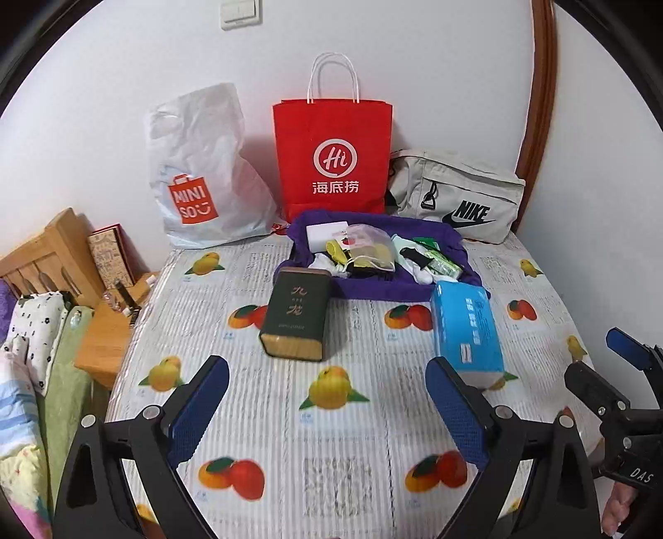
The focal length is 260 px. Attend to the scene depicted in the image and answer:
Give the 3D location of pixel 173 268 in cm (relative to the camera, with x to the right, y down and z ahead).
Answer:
(-32.8, -4.2, 46.8)

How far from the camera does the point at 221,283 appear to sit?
0.440 meters

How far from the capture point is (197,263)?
47.5 centimetres

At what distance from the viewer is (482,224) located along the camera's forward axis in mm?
504

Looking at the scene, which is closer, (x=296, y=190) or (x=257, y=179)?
(x=257, y=179)

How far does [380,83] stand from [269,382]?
638 millimetres

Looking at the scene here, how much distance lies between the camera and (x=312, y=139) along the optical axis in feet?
1.398

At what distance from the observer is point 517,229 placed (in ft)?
2.255

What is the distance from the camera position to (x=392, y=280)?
0.439 meters

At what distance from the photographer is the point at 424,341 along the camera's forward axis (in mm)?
362

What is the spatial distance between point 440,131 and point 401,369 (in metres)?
0.585

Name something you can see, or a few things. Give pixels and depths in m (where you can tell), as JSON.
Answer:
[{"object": "purple cloth", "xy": [373, 286], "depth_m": 0.395}, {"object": "fruit-print tablecloth", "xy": [352, 435], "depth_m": 0.267}, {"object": "clear pouch", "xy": [371, 249]}, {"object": "dark green tin", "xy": [296, 315], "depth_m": 0.317}, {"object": "green packet", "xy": [446, 265], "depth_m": 0.403}, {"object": "white Miniso plastic bag", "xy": [199, 183], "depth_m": 0.374}]

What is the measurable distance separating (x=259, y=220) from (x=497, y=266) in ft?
1.748

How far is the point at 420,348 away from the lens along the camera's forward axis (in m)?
0.354

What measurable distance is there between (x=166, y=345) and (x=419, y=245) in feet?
1.621

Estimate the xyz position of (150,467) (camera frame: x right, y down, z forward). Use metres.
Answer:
(-0.047, 0.048, 0.042)

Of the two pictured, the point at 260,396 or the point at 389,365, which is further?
the point at 389,365

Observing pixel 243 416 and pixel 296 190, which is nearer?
pixel 243 416
